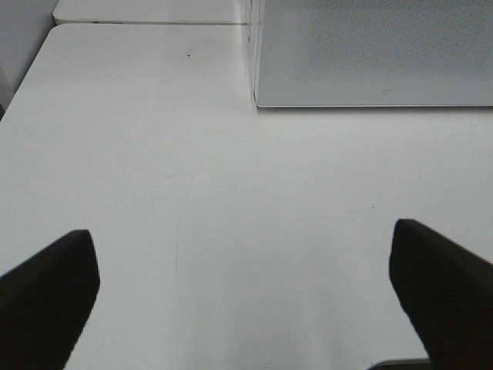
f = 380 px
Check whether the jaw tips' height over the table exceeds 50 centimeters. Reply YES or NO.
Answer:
NO
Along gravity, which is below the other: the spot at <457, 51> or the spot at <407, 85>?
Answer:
spot at <407, 85>
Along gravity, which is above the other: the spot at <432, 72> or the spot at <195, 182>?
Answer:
spot at <432, 72>
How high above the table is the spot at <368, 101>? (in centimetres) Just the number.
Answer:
2.2
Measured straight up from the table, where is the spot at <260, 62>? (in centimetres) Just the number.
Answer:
8.7
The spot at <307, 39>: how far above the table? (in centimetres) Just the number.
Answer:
11.7
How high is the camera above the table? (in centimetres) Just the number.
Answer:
35.7
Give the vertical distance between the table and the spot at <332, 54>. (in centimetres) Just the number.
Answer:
9.6
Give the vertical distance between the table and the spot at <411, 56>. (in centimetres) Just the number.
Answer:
9.2
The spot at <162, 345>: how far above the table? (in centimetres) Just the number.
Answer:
0.0
